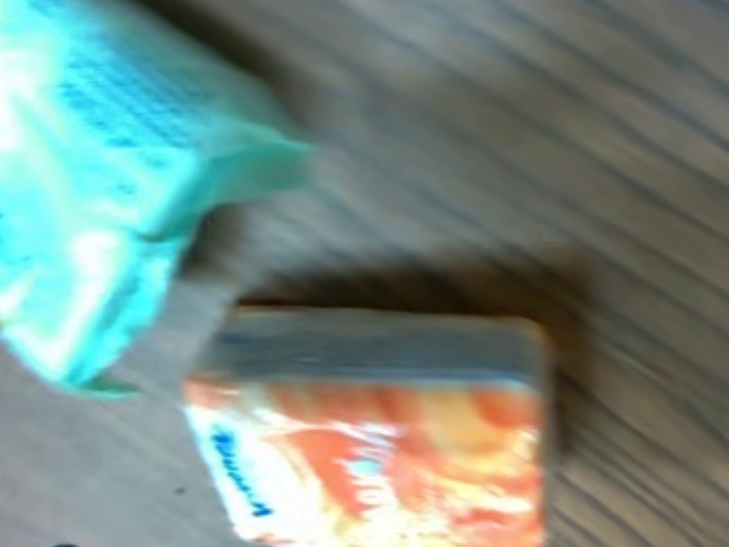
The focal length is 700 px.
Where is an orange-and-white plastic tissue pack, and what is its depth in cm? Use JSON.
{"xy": [370, 411], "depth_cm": 13.6}
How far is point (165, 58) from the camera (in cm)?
11.2
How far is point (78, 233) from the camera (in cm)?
11.7
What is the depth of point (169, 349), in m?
0.176
